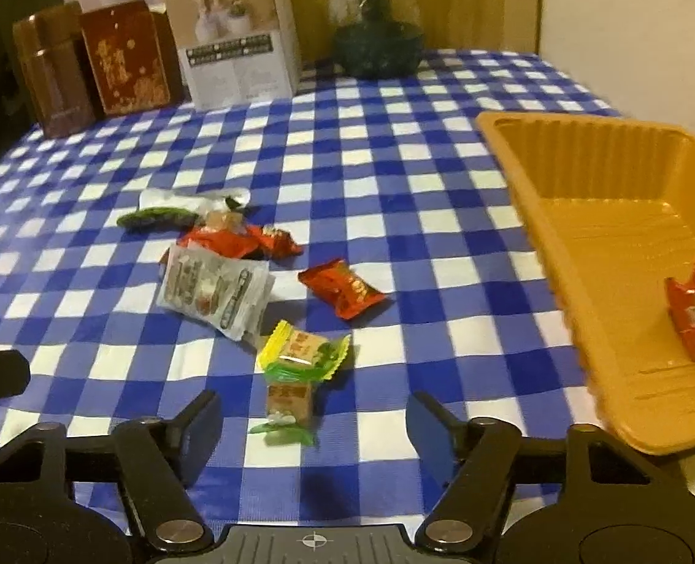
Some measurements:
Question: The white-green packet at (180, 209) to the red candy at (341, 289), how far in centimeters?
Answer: Approx. 15.9 centimetres

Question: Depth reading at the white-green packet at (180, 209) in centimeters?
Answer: Approx. 34.1 centimetres

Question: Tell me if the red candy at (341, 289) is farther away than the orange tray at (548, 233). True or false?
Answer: True

